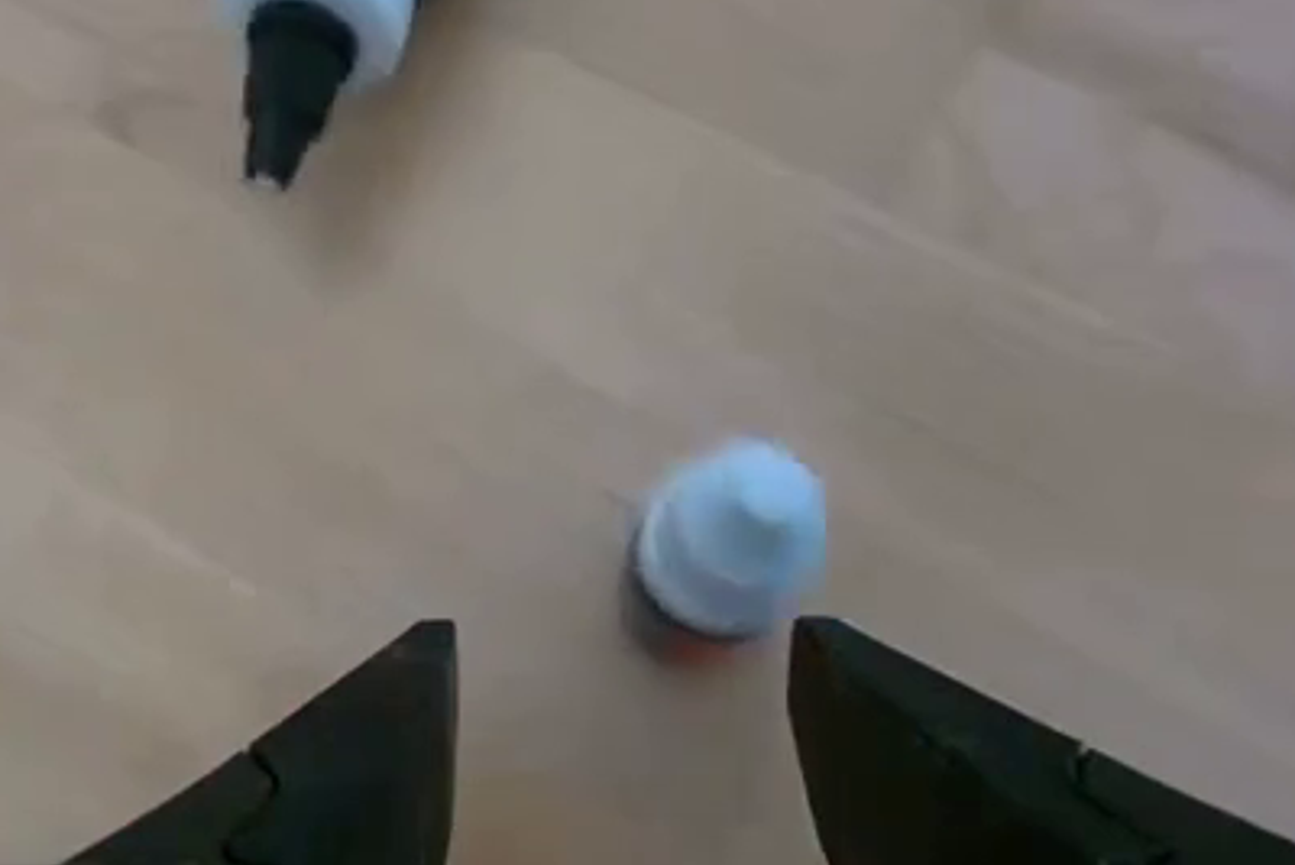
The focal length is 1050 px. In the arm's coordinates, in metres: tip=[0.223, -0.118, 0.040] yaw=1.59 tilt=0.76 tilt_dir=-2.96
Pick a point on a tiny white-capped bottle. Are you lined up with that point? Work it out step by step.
Tiny white-capped bottle: at (730, 542)
Spot straight below the gripper: (635, 707)
Error right in the image ≈ 0.012 m
Error up in the image ≈ 0.015 m
Image right, in the arm's axes = (cos(yaw), sin(yaw)) = (cos(1.59), sin(1.59)) = (-0.019, 1.000)
Image up, in the arm's axes = (-sin(yaw), cos(yaw)) = (-1.000, -0.019)
Move = error right × image right + error up × image up = 0.012 × (-0.019, 1.000) + 0.015 × (-1.000, -0.019) = (-0.015, 0.012) m
Goal = tip + move = (0.223, -0.118) + (-0.015, 0.012) = (0.208, -0.106) m
Distance to move = √((-0.015)² + 0.012²) = 0.019 m
Lined up (within 0.02 m)? 0.019 < 0.02, so yes
